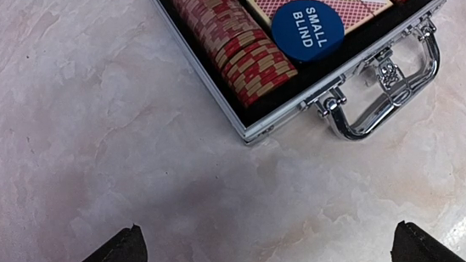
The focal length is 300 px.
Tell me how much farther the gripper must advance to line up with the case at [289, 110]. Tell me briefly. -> Close to 8.8 cm.
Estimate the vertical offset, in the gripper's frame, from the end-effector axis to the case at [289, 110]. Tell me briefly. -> 0.5 cm up in the wrist view.
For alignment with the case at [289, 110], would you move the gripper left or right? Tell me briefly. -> Confirmed: right.
